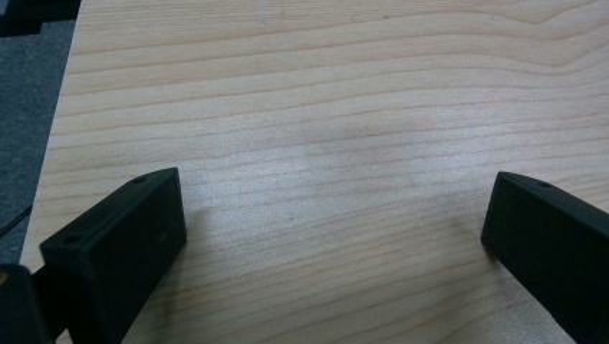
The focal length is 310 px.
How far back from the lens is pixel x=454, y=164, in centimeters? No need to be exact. 11 cm
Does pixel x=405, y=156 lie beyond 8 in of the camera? No
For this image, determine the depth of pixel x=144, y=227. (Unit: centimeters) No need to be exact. 7 cm
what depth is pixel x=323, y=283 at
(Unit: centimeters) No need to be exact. 10 cm
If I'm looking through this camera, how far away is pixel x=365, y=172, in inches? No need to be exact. 4 in
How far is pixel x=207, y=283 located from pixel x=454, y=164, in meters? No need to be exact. 0.09 m
